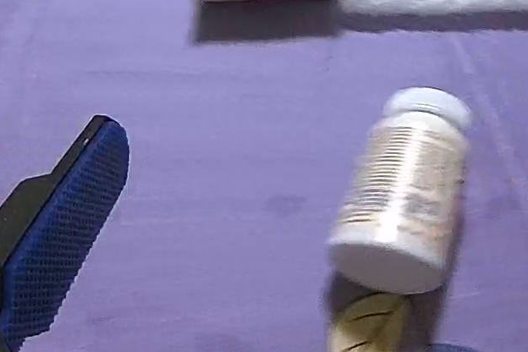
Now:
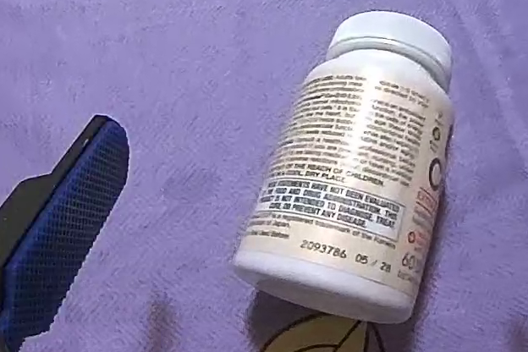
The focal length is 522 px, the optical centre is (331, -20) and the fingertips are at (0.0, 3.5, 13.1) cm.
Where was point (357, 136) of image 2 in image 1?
[410, 162]
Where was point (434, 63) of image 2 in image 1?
[458, 122]
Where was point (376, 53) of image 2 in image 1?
[418, 113]
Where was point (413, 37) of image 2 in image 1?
[444, 104]
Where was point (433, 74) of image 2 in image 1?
[458, 128]
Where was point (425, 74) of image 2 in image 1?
[453, 127]
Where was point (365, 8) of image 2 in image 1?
[407, 85]
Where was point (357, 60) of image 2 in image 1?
[406, 117]
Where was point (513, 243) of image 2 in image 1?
[511, 249]
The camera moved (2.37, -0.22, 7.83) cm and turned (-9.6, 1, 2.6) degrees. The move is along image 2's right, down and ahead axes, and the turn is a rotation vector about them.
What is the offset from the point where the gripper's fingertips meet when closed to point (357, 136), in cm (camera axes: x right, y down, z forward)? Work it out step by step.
Same point in image 1: (410, 162)
Lens distortion: too large to triangulate
Estimated depth ≈ 12.3 cm
Right of the camera = (x - centre x) * depth / focal length = (357 - 331) * 12.3 / 522 = 0.6 cm
Down from the camera = (y - centre y) * depth / focal length = (136 - (-20)) * 12.3 / 522 = 3.7 cm
Offset = (right, down, depth) - fingertips = (0.6, 3.7, 12.3) - (0.0, 3.5, 13.1) = (0.6, 0.2, -0.8) cm
Between the fingers? yes
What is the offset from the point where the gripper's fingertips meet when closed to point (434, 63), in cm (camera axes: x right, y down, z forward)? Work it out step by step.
Same point in image 1: (458, 122)
Lens distortion: too large to triangulate
Estimated depth ≈ 14.7 cm
Right of the camera = (x - centre x) * depth / focal length = (434 - 331) * 14.7 / 522 = 2.9 cm
Down from the camera = (y - centre y) * depth / focal length = (63 - (-20)) * 14.7 / 522 = 2.3 cm
Offset = (right, down, depth) - fingertips = (2.9, 2.3, 14.7) - (0.0, 3.5, 13.1) = (2.9, -1.2, 1.6) cm
Between the fingers? no
